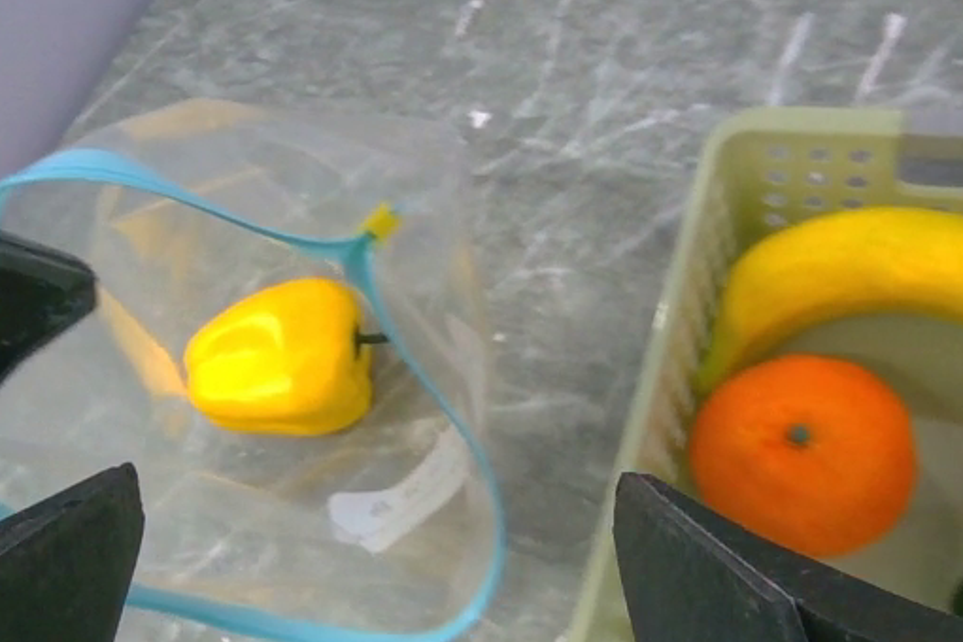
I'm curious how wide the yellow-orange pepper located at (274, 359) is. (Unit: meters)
0.093 meters
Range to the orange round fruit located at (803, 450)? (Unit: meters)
0.274 meters
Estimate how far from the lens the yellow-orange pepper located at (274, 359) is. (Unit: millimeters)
384 millimeters
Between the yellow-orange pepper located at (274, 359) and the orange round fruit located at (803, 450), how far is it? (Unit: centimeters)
22.7 centimeters
